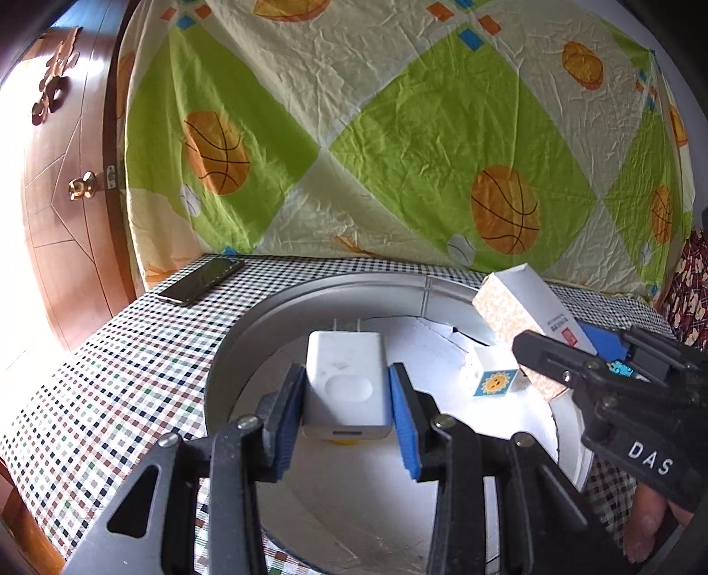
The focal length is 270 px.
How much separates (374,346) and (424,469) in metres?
0.065

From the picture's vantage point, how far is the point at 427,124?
336mm

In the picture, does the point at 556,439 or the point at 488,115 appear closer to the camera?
the point at 556,439

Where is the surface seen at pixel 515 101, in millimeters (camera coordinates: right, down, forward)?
(280, -332, 286)

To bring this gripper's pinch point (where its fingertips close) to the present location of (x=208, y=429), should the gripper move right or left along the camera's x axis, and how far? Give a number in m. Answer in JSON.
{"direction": "left", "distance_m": 0.066}

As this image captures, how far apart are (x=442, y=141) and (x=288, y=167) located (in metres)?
0.252

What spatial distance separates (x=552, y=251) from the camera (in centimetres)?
41.0

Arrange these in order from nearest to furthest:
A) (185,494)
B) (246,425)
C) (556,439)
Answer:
(185,494) < (246,425) < (556,439)

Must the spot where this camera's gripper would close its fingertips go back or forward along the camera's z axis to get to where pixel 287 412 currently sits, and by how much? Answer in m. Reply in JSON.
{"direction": "back", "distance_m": 0.046}

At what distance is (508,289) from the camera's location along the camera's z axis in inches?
4.99

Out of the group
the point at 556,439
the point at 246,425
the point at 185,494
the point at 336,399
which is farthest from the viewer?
the point at 556,439

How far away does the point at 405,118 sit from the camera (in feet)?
1.104

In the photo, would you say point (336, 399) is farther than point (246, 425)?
Yes

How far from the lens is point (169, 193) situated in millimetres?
427

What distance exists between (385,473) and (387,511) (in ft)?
0.092

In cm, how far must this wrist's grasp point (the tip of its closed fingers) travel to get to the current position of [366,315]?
16.8

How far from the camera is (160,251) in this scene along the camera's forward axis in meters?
0.476

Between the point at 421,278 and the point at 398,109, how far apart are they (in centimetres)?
27.3

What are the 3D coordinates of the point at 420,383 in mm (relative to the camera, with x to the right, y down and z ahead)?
(65, 70, 222)

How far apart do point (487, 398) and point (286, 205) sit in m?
0.405

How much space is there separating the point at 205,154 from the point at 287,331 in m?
0.360

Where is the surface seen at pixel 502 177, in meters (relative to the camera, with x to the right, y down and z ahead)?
(0.259, -0.208, 0.358)

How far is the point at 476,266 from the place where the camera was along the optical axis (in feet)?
1.545

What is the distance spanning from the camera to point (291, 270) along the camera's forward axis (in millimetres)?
443

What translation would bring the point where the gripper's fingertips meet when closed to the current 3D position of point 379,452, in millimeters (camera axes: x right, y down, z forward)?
(23, 68, 33)

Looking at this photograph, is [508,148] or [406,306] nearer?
[406,306]

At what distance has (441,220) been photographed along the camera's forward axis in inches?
16.68
